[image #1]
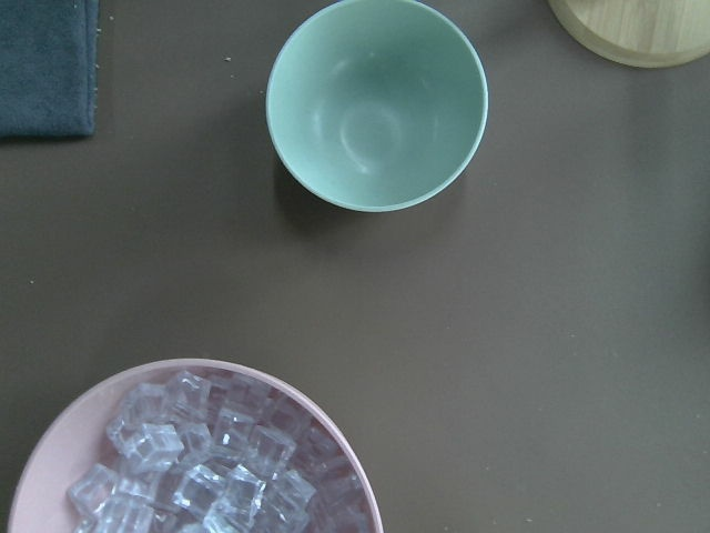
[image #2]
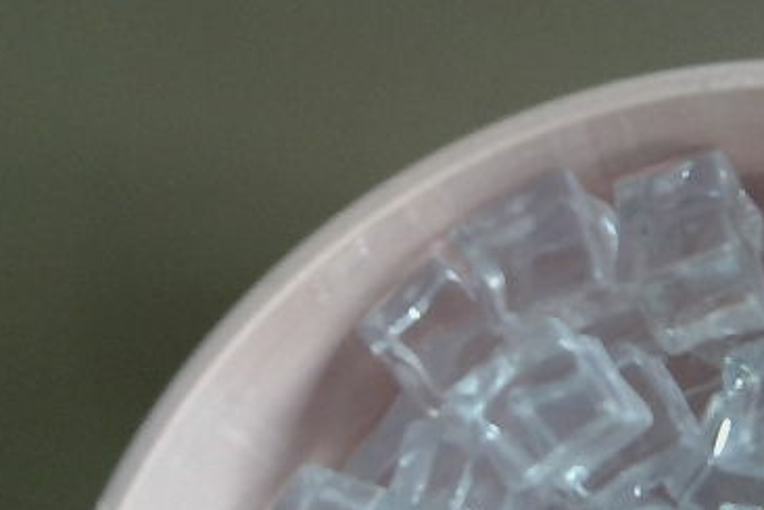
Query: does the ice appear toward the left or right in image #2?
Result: Right.
